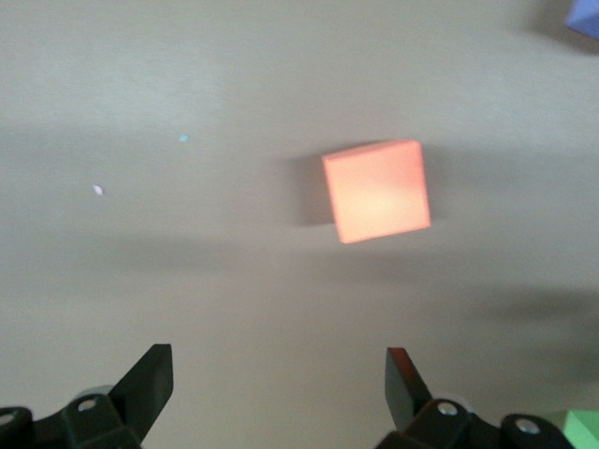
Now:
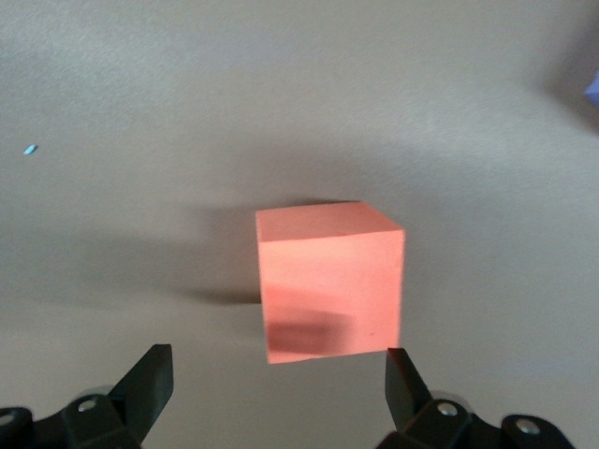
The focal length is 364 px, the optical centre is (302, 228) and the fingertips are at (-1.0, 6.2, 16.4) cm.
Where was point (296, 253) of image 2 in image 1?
[349, 165]
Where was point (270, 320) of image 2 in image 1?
[340, 210]
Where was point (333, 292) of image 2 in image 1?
[378, 188]
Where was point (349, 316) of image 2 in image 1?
[391, 204]
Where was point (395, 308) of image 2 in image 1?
[421, 196]
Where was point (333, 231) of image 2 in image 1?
[371, 149]
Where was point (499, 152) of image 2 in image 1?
[500, 84]
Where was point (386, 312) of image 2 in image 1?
[416, 201]
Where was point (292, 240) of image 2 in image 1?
[346, 157]
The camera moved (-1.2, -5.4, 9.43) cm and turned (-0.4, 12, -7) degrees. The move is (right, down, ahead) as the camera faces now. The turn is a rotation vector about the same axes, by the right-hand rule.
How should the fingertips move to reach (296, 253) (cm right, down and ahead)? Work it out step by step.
In image 1: (349, 165)
Lens distortion: small
Without the rotation = (349, 165) rotated by (0.4, -12, 7) degrees = (280, 164)
Shift in y = 164 - 253 = -89 px
Pixels from centre = 164 - 228 = -64 px
Depth = (focal length * move down - pixels from centre * move ahead) / shift = (364 * (-5.4) - (-64) * 9.43) / (-89) = (-1965.6 - (-603.52)) / (-89) = -1362.08 / (-89) = 15.3 cm
Right of the camera = (x - centre x) * depth / focal length = (296 - 302) * 15.3 / 364 = -0.3 cm
Down from the camera = (y - centre y) * depth / focal length = (253 - 228) * 15.3 / 364 = 1.1 cm
Offset = (right, down, depth) - fingertips = (-0.3, 1.1, 15.3) - (-1.0, 6.2, 16.4) = (0.7, -5.1, -1.1) cm
Between the fingers? no
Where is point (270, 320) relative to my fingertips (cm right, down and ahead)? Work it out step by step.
In image 1: (340, 210)
Lens distortion: small
Without the rotation = (340, 210) rotated by (0.4, -12, 7) degrees = (266, 208)
Shift in y = 208 - 320 = -112 px
Pixels from centre = 208 - 228 = -20 px
Depth = (focal length * move down - pixels from centre * move ahead) / shift = (364 * (-5.4) - (-20) * 9.43) / (-112) = (-1965.6 - (-188.6)) / (-112) = -1777 / (-112) = 15.9 cm
Right of the camera = (x - centre x) * depth / focal length = (270 - 302) * 15.9 / 364 = -1.4 cm
Down from the camera = (y - centre y) * depth / focal length = (320 - 228) * 15.9 / 364 = 4.0 cm
Offset = (right, down, depth) - fingertips = (-1.4, 4.0, 15.9) - (-1.0, 6.2, 16.4) = (-0.4, -2.2, -0.5) cm
Between the fingers? no
